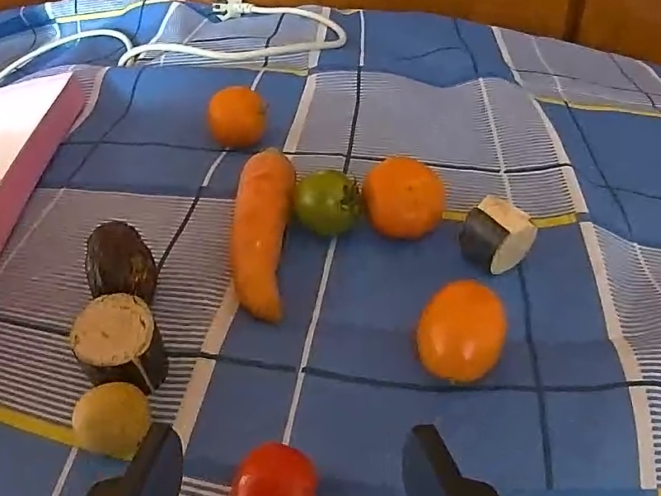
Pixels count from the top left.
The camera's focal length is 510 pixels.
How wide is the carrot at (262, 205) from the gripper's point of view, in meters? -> Around 0.024 m across.
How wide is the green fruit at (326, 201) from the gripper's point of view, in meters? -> Around 0.031 m across.
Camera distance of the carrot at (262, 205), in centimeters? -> Close to 23.3 cm.
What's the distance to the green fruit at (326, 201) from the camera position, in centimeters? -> It's about 23.0 cm away.
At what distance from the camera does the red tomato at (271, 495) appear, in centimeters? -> About 14.2 cm from the camera.
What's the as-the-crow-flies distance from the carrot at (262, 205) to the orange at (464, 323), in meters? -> Approximately 0.109 m.
